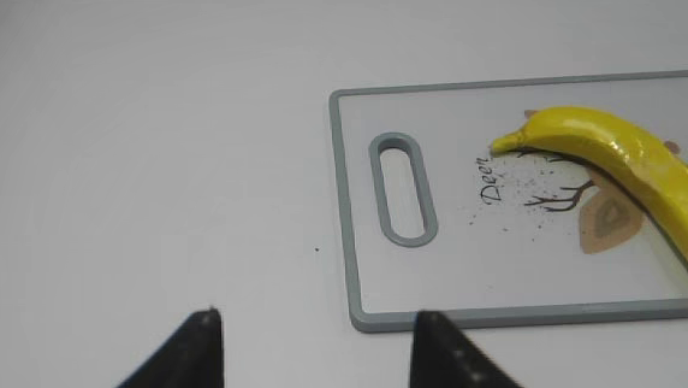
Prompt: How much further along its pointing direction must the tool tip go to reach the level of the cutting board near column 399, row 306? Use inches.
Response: roughly 9.2 in

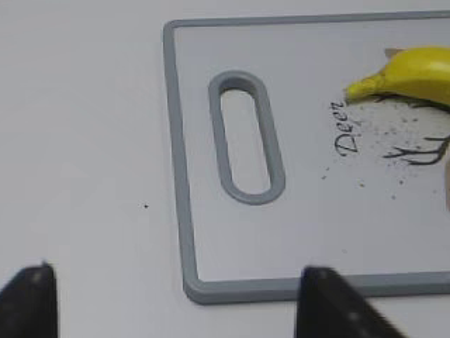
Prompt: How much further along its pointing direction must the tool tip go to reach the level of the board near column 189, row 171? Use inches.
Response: roughly 11.8 in

